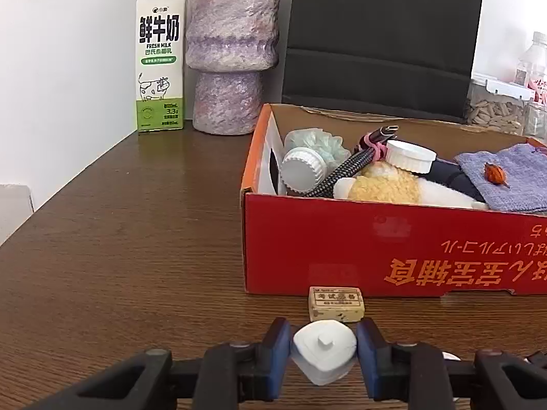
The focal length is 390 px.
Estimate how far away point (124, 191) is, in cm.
34.6
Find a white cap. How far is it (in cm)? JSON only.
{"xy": [406, 156], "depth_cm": 28.9}
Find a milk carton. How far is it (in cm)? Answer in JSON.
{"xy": [160, 7], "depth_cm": 43.3}
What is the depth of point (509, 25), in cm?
53.5
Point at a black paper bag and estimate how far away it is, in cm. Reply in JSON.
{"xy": [386, 4], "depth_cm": 43.6}
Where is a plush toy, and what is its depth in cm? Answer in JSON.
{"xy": [380, 182], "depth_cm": 26.2}
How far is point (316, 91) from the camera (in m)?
0.49
